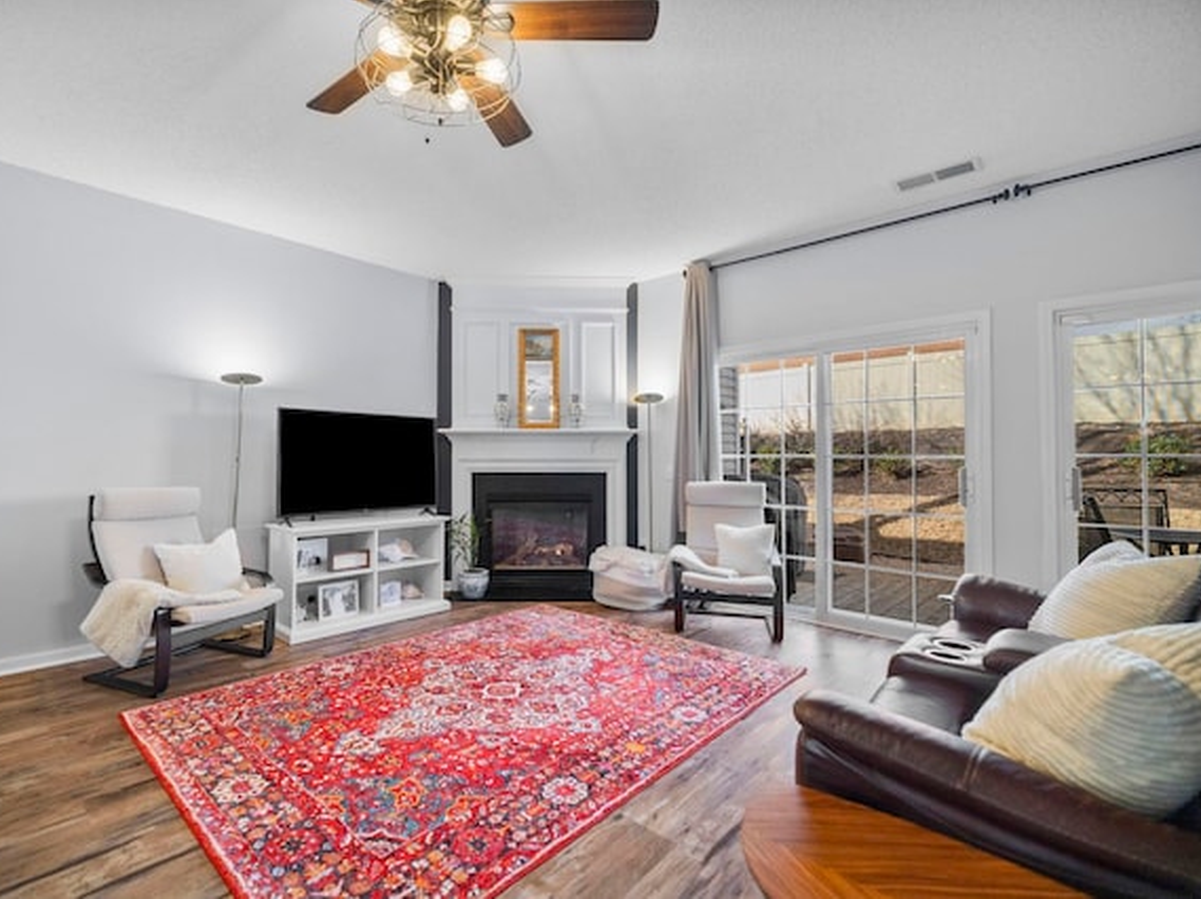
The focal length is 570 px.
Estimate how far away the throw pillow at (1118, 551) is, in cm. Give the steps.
Edge pixels: (1079, 563), (1148, 555)
Actual size ≈ 25.1 cm
Size in the image = √((1148 - 1079)² + (563 - 555)²) = 69 px
Distance = focal length × actual size / size in the image = 570 × 25.1 / 69 = 207.3 cm
